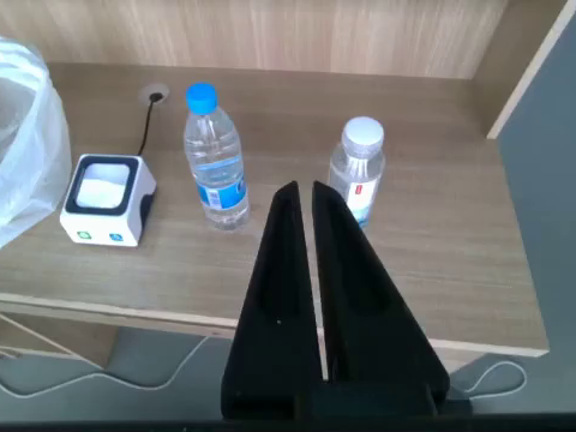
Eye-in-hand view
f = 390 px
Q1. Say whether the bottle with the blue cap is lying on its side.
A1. No, the blue-capped bottle is standing upright.

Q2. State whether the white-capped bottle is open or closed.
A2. Closed, with its cap on

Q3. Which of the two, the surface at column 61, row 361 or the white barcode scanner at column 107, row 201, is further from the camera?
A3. The surface at column 61, row 361

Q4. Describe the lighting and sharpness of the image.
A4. The scene is evenly lit and the image is slightly soft.

